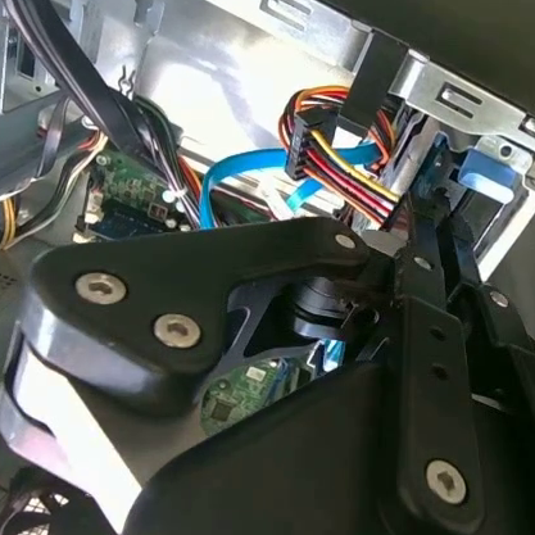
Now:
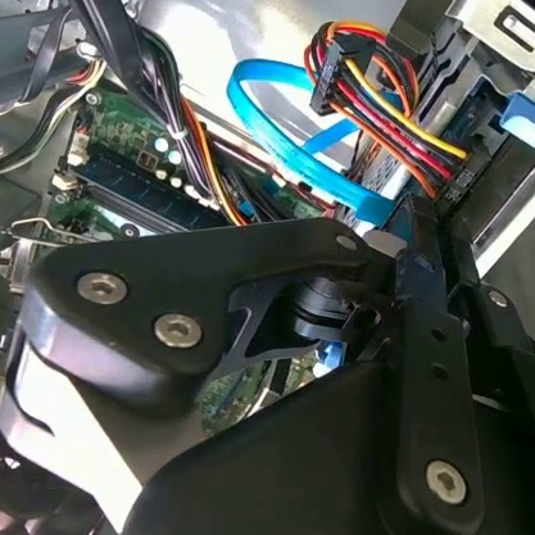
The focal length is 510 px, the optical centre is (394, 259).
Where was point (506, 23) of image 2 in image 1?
[444, 96]
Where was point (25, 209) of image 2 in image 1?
hidden
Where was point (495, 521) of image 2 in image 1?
on the gripper
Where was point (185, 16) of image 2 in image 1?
[179, 74]
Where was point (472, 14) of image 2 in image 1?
[412, 91]
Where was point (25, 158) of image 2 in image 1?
[48, 218]
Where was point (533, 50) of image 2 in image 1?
[472, 116]
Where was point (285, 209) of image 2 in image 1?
hidden
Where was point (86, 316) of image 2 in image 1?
on the gripper
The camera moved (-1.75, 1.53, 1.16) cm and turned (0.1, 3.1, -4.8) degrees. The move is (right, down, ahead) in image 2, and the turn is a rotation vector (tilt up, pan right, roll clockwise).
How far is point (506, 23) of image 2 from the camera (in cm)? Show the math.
In image 1: (444, 96)
Lens distortion: small
Corrected for the turn = (444, 96) rotated by (-0.1, -3.1, 4.8) degrees = (430, 101)
Disparity in y = 101 − 23 = 78 px
Pixels from centre = 101 − 259 = -158 px
Depth = (focal length × move down − pixels from centre × move ahead) / disparity = (510 × 1.53 − (-158) × 1.16) / 78 = (780.3 − (-183.28)) / 78 = 963.58 / 78 = 12.4 cm
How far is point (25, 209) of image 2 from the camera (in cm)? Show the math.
In image 1: hidden, so can't triangulate
Depth by eye ≈ 30.9 cm
